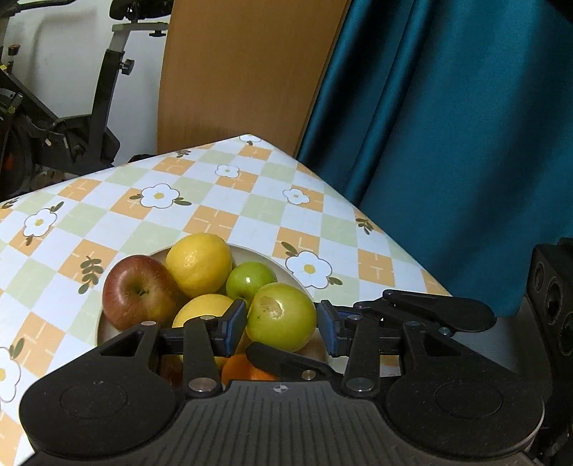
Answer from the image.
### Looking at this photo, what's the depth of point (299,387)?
Around 0.060 m.

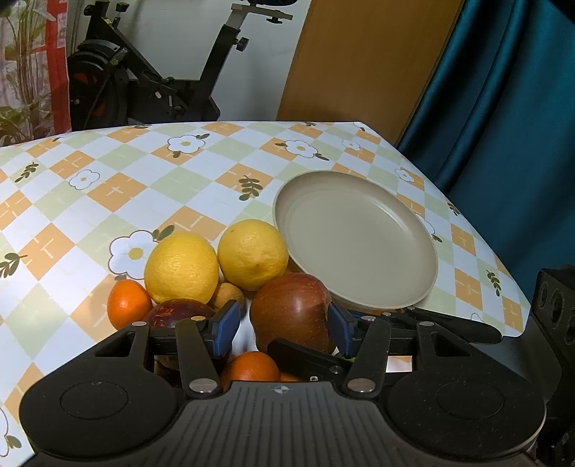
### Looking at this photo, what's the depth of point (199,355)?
Around 0.075 m.

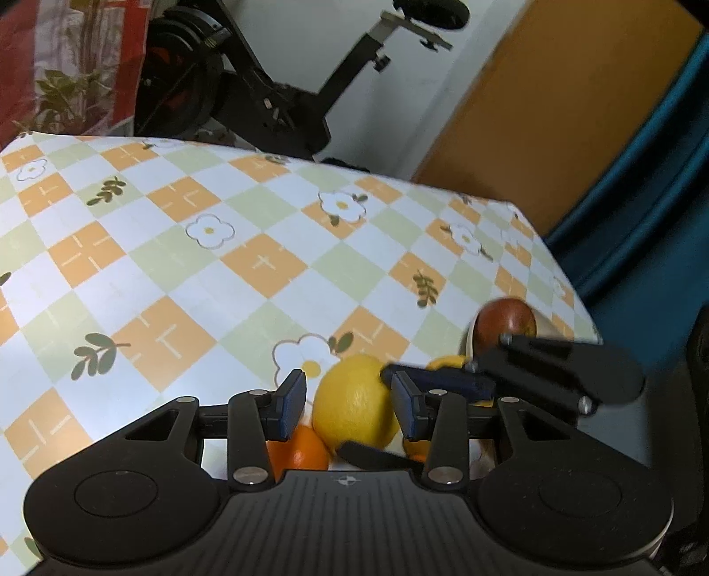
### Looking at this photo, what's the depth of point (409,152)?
Around 1.168 m.

